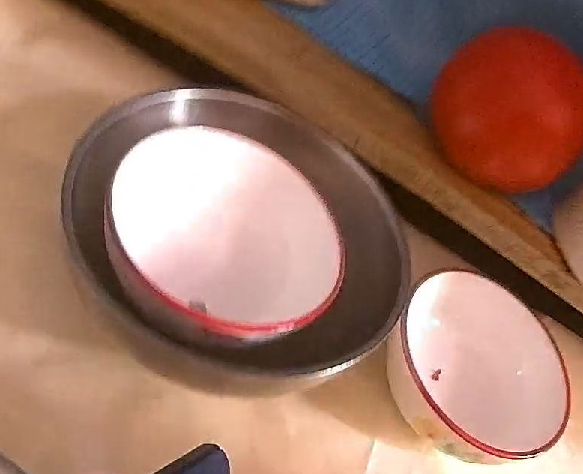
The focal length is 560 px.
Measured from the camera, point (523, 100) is 19.4 cm away.
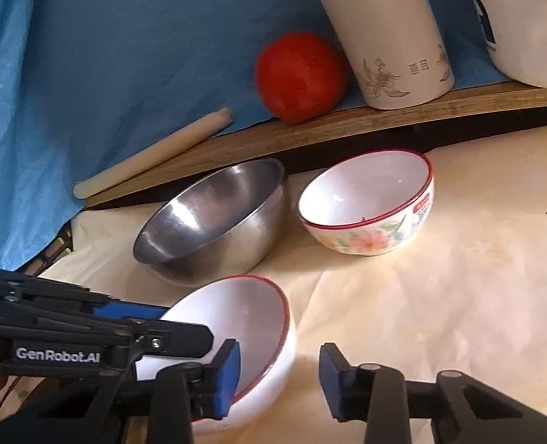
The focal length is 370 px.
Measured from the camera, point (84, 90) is 38.6 cm away.
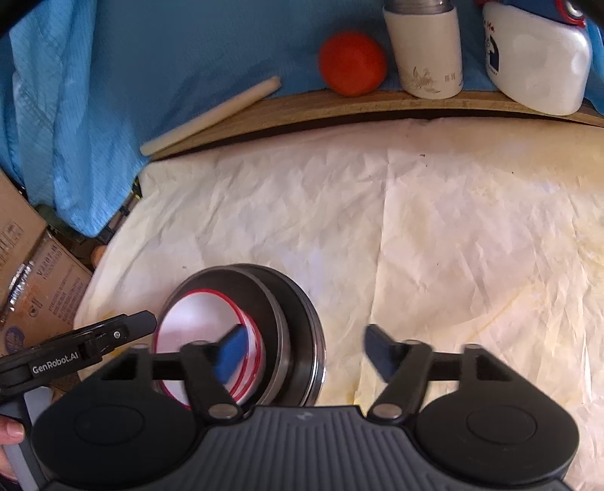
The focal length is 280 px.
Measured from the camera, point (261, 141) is 35.2 cm away.
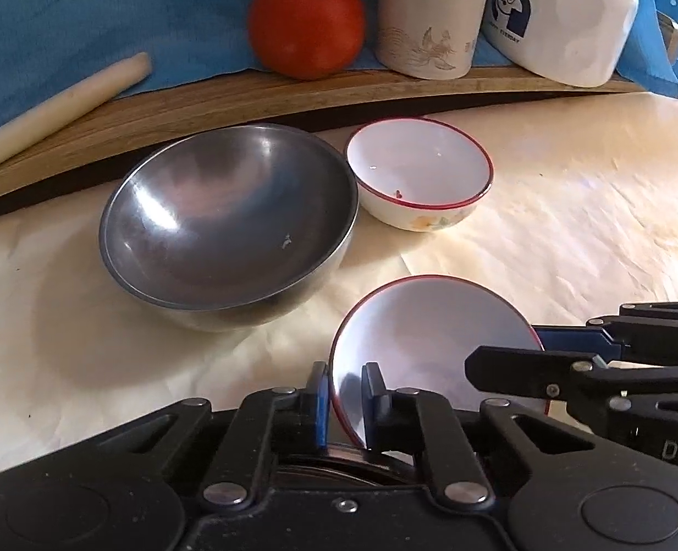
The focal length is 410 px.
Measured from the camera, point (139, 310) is 19.9 cm away.
